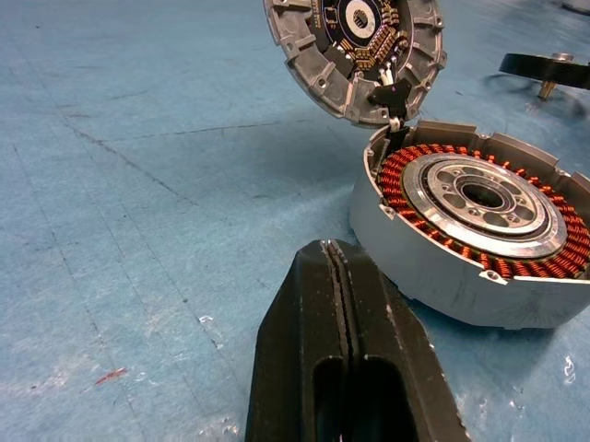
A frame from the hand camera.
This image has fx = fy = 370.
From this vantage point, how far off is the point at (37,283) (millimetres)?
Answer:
Measured from the camera, the point at (37,283) is 113 mm away.
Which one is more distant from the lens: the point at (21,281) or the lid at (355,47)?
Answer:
Of the two, the point at (21,281) and the lid at (355,47), the farther is the lid at (355,47).
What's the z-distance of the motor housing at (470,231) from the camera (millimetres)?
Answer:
The estimated depth of the motor housing at (470,231) from the camera is 124 mm.
